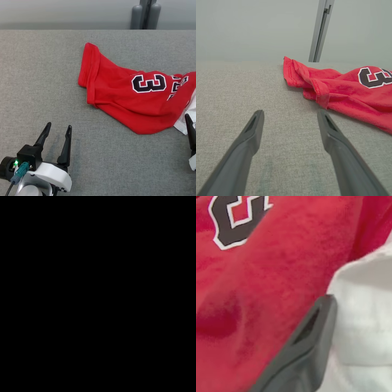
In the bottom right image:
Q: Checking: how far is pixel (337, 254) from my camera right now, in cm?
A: ~11.9 centimetres.
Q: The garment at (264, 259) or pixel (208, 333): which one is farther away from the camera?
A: Pixel (208, 333).
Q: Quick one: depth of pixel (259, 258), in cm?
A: ~12.6 centimetres.
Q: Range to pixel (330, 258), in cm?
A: ~11.9 centimetres.
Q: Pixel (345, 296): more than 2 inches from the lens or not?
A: Yep.
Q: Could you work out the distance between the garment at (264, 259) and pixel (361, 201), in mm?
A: ~44 millimetres.
